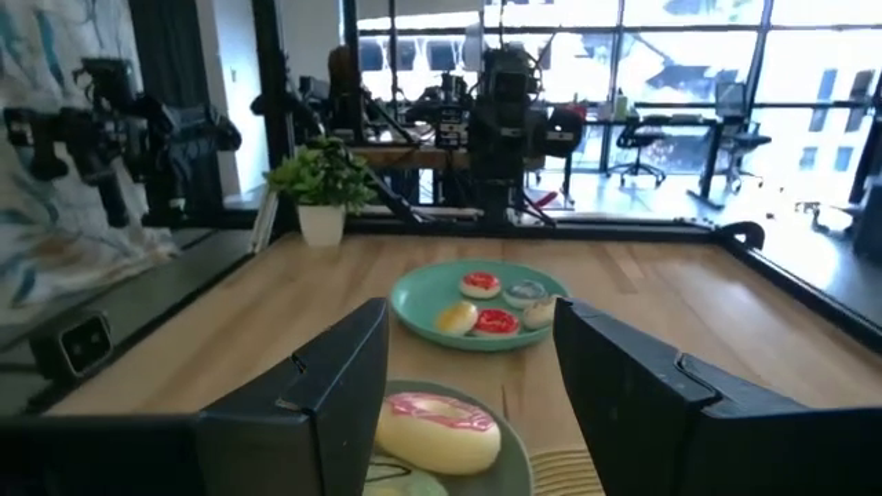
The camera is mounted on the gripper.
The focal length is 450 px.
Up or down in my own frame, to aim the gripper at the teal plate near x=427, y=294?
down
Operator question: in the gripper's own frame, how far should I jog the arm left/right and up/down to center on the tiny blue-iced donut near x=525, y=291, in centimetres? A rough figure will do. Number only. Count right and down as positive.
(+9, +17)
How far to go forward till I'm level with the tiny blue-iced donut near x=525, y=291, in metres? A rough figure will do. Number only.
0.37
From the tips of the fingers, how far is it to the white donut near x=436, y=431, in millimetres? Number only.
175
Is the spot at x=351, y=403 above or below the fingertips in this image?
Below
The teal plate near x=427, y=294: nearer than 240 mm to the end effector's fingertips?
No
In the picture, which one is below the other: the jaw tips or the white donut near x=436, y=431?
The white donut near x=436, y=431
